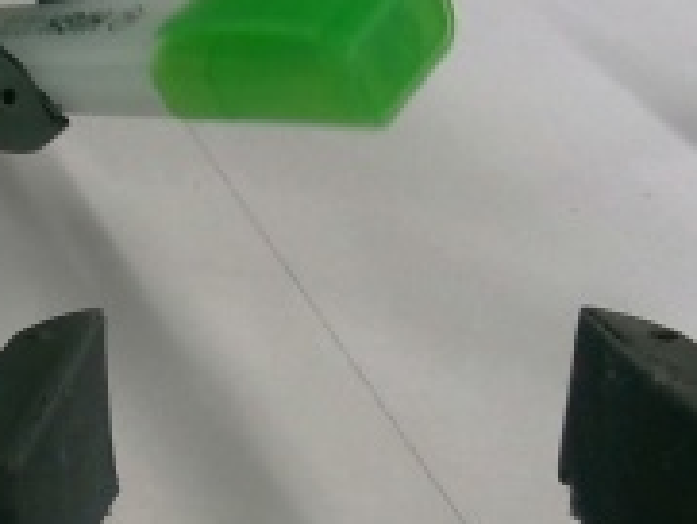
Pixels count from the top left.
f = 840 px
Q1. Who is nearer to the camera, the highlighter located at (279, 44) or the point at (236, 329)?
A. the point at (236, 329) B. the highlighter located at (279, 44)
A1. B

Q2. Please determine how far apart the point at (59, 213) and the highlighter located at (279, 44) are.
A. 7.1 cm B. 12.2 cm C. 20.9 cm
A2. B

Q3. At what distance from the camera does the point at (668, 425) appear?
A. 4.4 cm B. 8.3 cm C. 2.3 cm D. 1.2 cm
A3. B

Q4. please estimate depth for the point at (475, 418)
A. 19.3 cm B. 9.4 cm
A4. A

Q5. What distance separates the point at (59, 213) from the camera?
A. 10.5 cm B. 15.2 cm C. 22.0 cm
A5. C

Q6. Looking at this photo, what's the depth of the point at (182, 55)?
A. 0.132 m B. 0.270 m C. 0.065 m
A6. A

